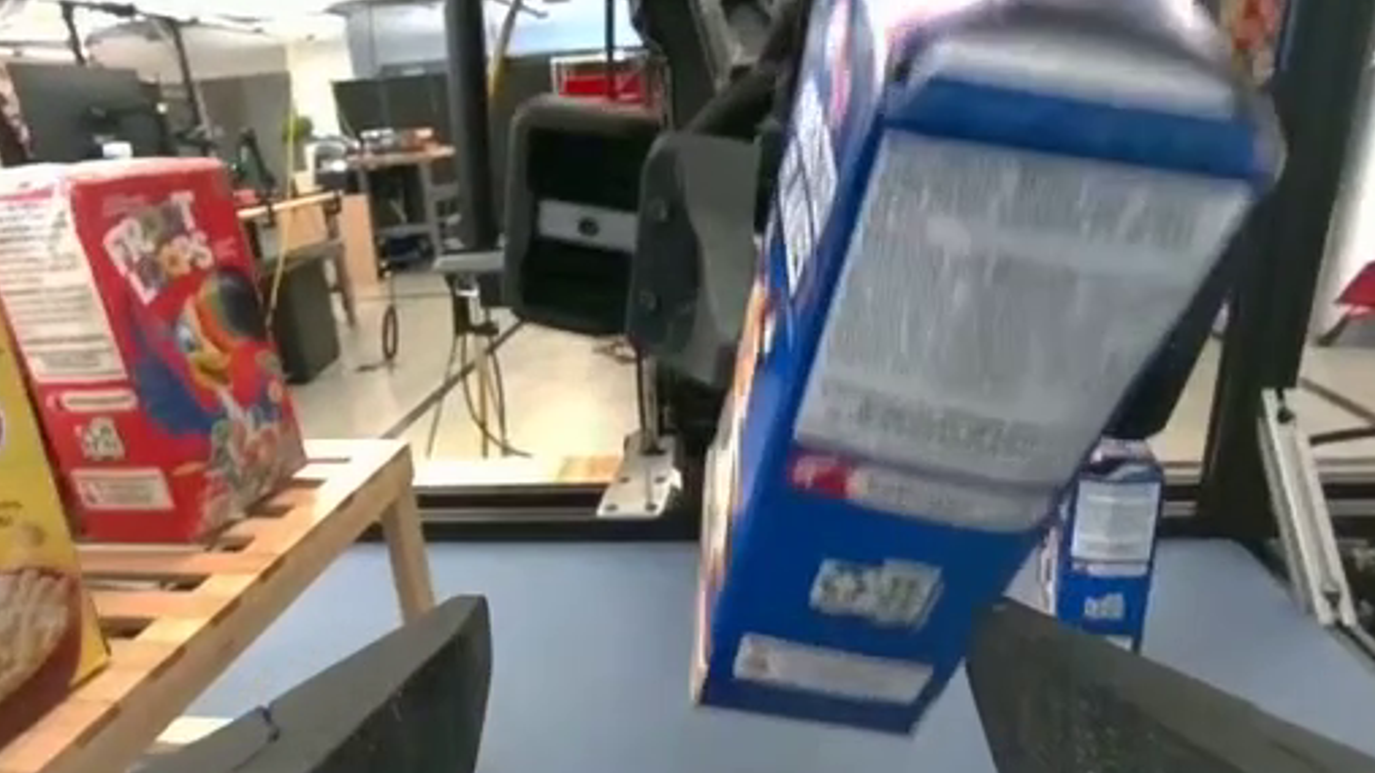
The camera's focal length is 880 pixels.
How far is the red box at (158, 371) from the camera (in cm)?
27.2
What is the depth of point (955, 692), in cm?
46.3
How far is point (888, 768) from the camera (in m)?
0.416
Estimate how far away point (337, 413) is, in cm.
380.0
